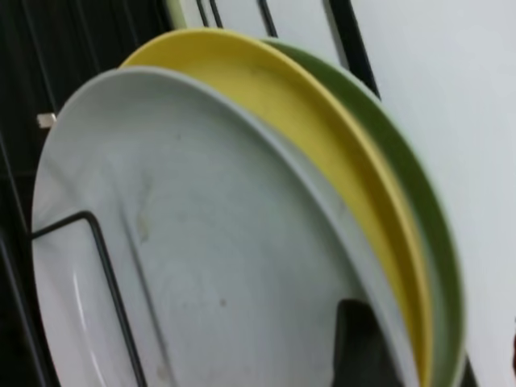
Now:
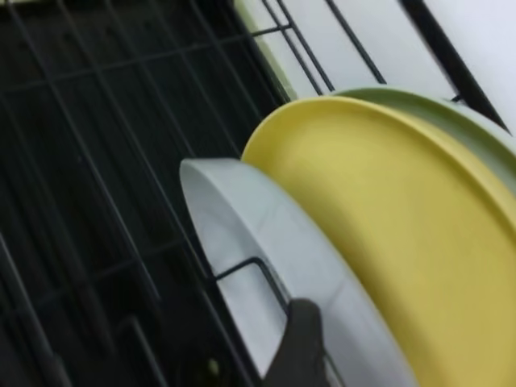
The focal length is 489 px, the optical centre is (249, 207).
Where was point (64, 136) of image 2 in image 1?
out of view
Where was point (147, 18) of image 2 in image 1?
out of view
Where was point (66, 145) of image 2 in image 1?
out of view
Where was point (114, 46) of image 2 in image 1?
out of view
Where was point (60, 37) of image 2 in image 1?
out of view
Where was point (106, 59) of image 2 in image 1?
out of view
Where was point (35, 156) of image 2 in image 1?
out of view
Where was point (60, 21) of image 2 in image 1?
out of view
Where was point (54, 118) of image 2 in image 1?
out of view
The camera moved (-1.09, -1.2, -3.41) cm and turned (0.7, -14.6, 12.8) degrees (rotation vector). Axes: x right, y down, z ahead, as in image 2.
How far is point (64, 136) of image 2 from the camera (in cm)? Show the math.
Same point in image 1: out of view, so can't triangulate
Estimated depth ≈ 31.1 cm
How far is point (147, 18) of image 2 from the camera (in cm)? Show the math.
Same point in image 1: out of view, so can't triangulate
Estimated depth ≈ 36.7 cm
